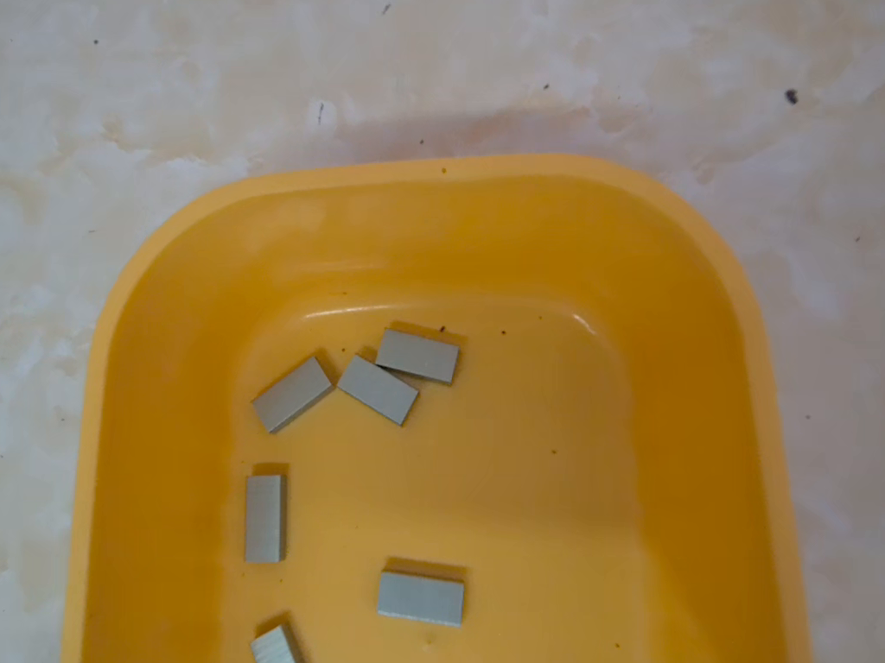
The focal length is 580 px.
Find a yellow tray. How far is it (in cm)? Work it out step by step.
Position in the image: (92, 584)
Opposite edges: (73, 528), (794, 528)
Apparent span = 794 - 73 = 721 px
True span: about 16.8 cm
Distance from the camera = focal length * true span / apparent span = 580 * 16.8 / 721 = 13.5 cm
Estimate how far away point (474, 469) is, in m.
0.195
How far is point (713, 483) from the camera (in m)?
0.150
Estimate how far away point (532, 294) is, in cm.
19.9
